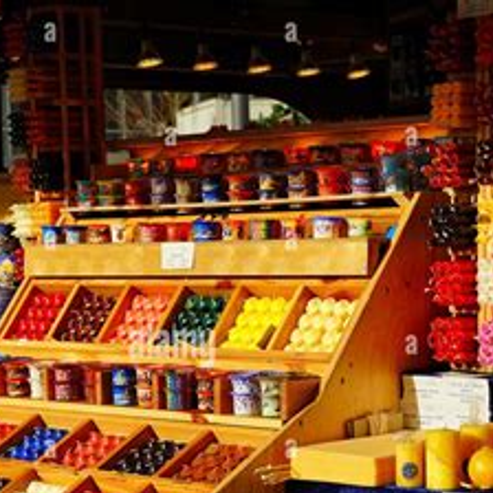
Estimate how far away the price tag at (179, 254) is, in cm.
549.6
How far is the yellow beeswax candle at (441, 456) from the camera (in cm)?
437.1
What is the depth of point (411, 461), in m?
4.453
